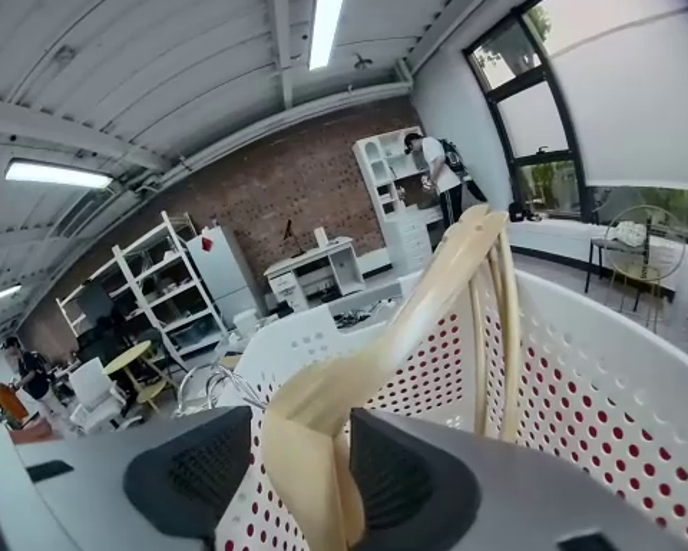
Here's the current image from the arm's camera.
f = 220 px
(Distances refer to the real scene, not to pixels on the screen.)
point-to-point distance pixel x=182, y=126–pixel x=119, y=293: 2.8 m
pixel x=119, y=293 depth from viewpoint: 2.4 m
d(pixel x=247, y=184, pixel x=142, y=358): 2.8 m
